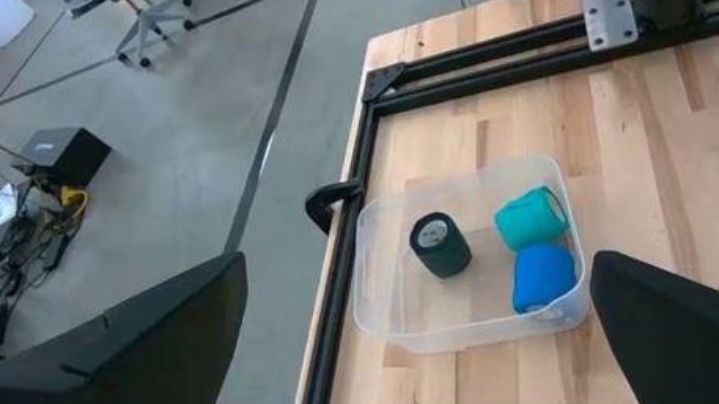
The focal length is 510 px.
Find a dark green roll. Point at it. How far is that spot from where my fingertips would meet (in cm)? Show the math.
Where the fingertips would meet: pixel (422, 269), depth ≈ 11.0 cm
Dark green roll: pixel (439, 246), depth ≈ 46.8 cm
Ahead = object depth - fingertip depth = 46.8 - 11.0 = 35.8 cm
Right of the fingertips ≈ 4.9 cm
Down from the fingertips ≈ 4.1 cm
Total distance = sqrt(ahead^2 + right^2 + down^2) = sqrt(35.8^2 + 4.9^2 + 4.1^2) = 36.4 cm
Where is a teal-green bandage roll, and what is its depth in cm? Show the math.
Location: (530, 220)
Opposite edges: (502, 235), (561, 206)
Size in pixels = sqrt((561 - 502)^2 + (235 - 206)^2) = 66 px
Actual size ≈ 6.1 cm
Distance from the camera = focal length * actual size / size in pixels = 510 * 6.1 / 66 = 47.1 cm
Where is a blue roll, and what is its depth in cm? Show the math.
Location: (545, 261)
Opposite edges: (538, 245), (545, 306)
Size in pixels = sqrt((545 - 538)^2 + (306 - 245)^2) = 61 px
Actual size ≈ 5.3 cm
Distance from the camera = focal length * actual size / size in pixels = 510 * 5.3 / 61 = 44.3 cm
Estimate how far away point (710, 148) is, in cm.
46.4
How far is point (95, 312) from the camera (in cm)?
215.6
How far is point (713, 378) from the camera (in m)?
0.07
